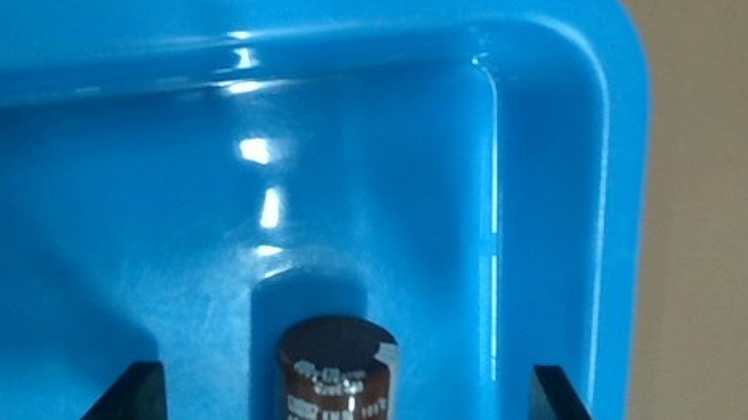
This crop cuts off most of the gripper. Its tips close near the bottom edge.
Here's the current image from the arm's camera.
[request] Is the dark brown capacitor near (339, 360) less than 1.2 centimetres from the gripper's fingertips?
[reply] No.
